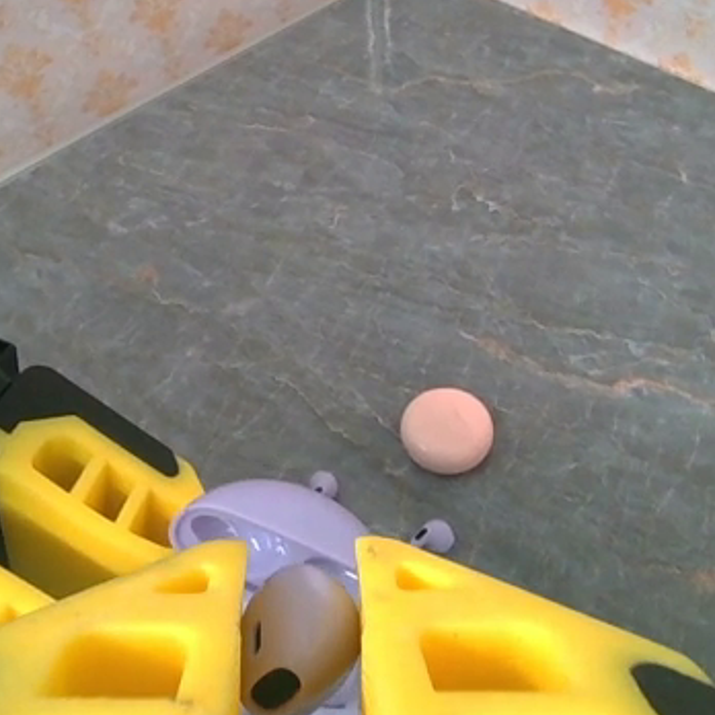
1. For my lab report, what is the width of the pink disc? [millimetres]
48
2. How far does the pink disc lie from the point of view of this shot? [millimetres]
430
